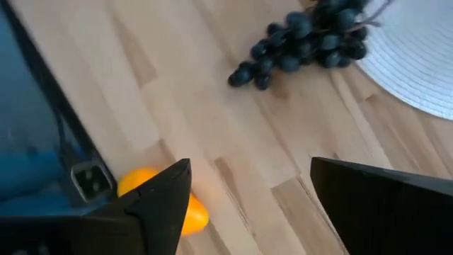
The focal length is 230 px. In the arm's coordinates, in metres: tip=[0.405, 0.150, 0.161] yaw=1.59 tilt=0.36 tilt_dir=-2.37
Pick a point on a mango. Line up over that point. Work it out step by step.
Mango: at (195, 215)
Where the gripper would land: (274, 130)
Gap right in the image: about -0.082 m
Gap up in the image: about -0.094 m
Image right, in the arm's axes = (cos(yaw), sin(yaw)) = (cos(1.59), sin(1.59)) = (-0.019, 1.000)
Image up, in the arm's axes = (-sin(yaw), cos(yaw)) = (-1.000, -0.019)
Move = gap right * image right + gap up * image up = -0.082 * (-0.019, 1.000) + (-0.094) * (-1.000, -0.019) = (0.096, -0.080) m
New position = tip + move = (0.405, 0.150) + (0.096, -0.080) = (0.501, 0.070) m
Length of the move = sqrt(0.096^2 + (-0.080)^2) = 0.125 m
Already lined up (within 0.02 m)? 0.125 >= 0.02, so no
